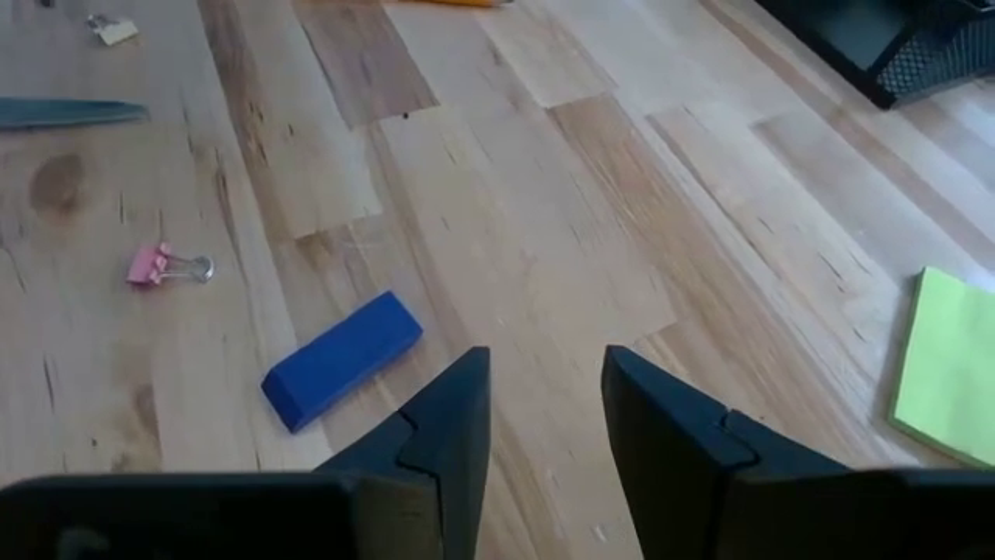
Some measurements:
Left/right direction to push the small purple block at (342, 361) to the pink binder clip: left.
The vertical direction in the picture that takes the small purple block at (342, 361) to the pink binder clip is up.
